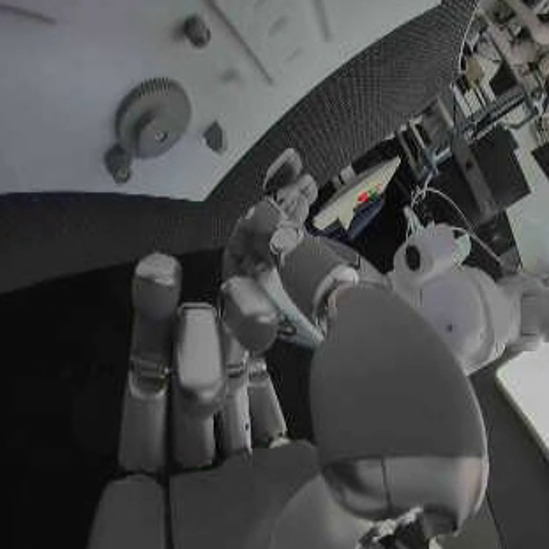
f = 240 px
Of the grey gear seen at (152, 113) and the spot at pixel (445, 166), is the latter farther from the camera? Yes.
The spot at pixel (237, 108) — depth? 8.6 inches.
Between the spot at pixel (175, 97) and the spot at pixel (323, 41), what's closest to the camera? The spot at pixel (175, 97).
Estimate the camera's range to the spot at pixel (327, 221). 71.5 inches.
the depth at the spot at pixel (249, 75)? 7.4 inches.
